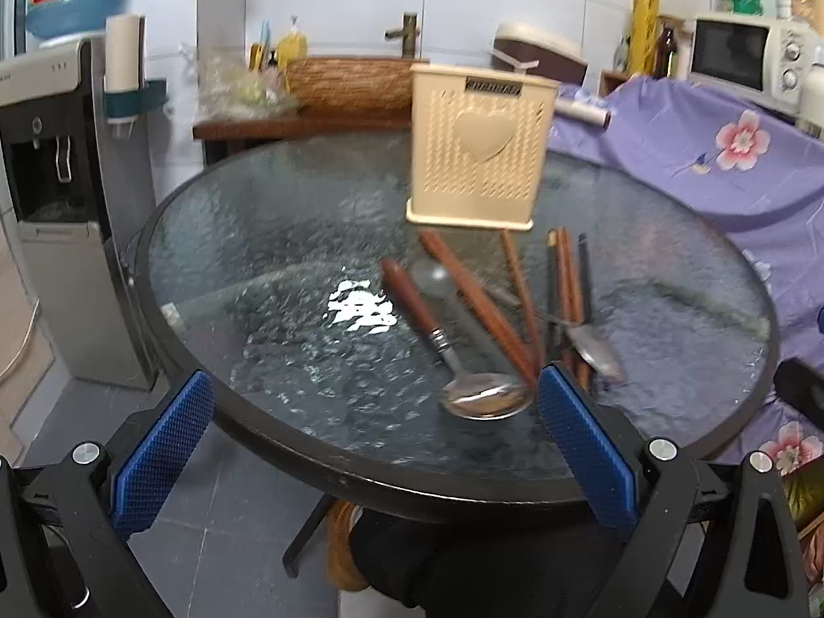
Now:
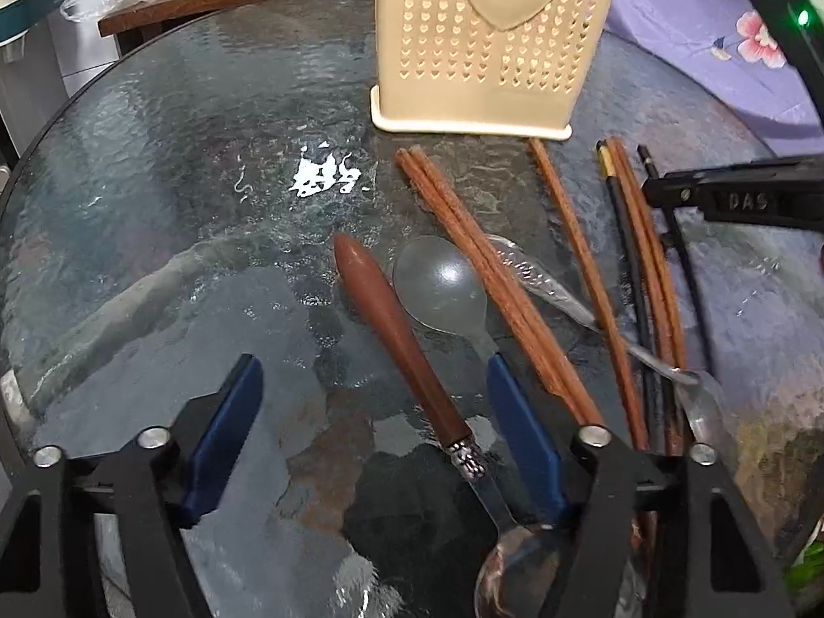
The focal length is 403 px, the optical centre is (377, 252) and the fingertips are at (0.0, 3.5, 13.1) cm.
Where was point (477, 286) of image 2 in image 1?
[454, 280]
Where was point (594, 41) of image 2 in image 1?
[541, 164]
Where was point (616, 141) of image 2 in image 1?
[563, 230]
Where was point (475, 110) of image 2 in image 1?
[468, 211]
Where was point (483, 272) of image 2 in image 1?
[457, 276]
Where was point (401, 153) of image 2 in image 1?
[421, 232]
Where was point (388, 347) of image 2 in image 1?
[404, 301]
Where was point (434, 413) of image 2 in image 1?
[423, 321]
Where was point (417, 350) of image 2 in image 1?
[419, 299]
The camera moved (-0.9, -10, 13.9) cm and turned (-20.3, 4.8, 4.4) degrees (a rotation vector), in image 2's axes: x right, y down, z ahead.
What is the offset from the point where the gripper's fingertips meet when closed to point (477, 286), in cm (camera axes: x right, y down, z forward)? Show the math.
In image 1: (454, 280)
Lens distortion: small
Without the rotation = (454, 280) rotated by (20.3, -4.8, -4.4) degrees = (418, 130)
Shift in y = 130 − 286 = -156 px
Pixels from centre = 130 − 252 = -122 px
Depth = (focal length × move down − pixels from centre × move ahead) / shift = (403 × (-10) − (-122) × 13.9) / (-156) = (-4030 − (-1695.8)) / (-156) = -2334.2 / (-156) = 15.0 cm
Right of the camera = (x − centre x) × depth / focal length = (477 − 377) × 15.0 / 403 = 3.7 cm
Down from the camera = (y − centre y) × depth / focal length = (286 − 252) × 15.0 / 403 = 1.3 cm
From the fingertips = (right, down, depth) − fingertips = (3.7, 1.3, 15.0) − (0.0, 3.5, 13.1) = (3.7, -2.2, 1.9) cm
Between the fingers? no
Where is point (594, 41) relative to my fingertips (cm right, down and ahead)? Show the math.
In image 1: (541, 164)
Lens distortion: too large to triangulate
Depth ≈ 18.8 cm
Right of the camera ≈ 12.7 cm
Down from the camera ≈ -12.4 cm
From the fingertips = (right, down, depth) − fingertips = (12.7, -12.4, 18.8) − (0.0, 3.5, 13.1) = (12.7, -15.9, 5.7) cm
Between the fingers? no
